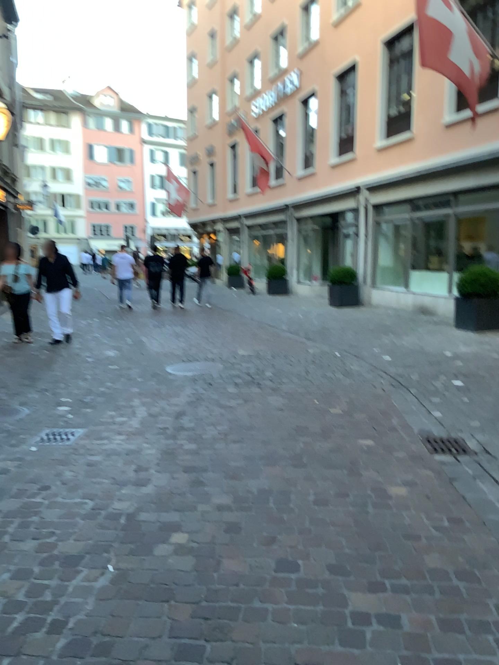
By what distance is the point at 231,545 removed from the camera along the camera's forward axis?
2.55 metres

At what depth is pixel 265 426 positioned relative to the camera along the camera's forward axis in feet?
14.1

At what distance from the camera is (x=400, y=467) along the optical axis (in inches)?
140

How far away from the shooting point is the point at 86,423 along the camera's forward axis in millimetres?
4488

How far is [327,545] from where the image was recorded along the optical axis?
255 centimetres

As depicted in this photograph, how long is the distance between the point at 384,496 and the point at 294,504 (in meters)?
0.53

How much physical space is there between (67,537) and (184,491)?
72 cm

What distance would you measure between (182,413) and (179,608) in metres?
2.60

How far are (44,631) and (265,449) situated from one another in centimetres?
208

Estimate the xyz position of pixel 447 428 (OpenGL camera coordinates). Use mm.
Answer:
(1550, -808, -4312)

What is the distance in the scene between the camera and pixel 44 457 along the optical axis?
147 inches

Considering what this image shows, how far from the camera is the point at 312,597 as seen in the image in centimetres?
213

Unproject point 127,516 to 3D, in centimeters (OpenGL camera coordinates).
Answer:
(-62, -98, -281)

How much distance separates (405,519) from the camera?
282 cm

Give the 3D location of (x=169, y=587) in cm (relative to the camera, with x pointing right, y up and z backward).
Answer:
(-32, -105, -221)

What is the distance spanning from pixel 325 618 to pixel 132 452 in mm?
2095

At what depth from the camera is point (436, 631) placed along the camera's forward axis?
1.92 m
